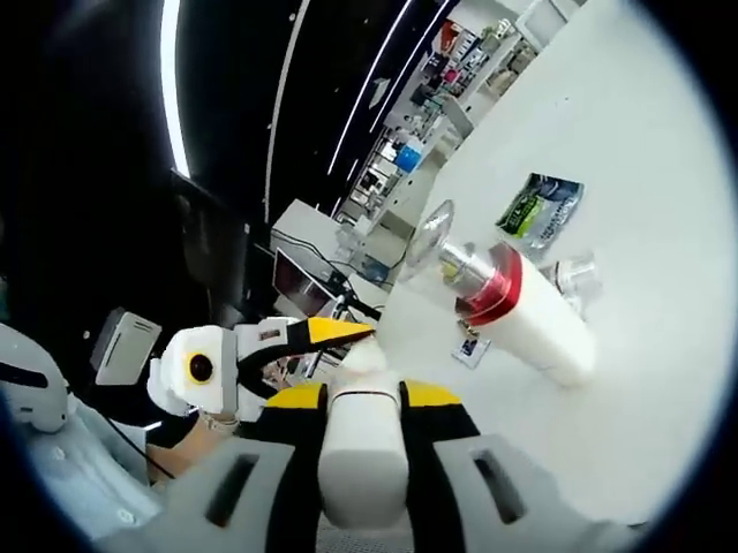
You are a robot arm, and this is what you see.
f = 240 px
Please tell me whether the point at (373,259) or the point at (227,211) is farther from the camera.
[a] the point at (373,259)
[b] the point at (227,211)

[a] the point at (373,259)

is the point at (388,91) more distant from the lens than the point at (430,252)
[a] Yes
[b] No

[a] Yes

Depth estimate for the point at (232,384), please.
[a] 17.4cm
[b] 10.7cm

[a] 17.4cm

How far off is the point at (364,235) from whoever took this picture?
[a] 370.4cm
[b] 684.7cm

[a] 370.4cm

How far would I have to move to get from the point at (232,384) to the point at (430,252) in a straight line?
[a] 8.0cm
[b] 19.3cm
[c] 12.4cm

[b] 19.3cm

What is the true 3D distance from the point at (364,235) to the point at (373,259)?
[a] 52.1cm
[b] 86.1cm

[a] 52.1cm

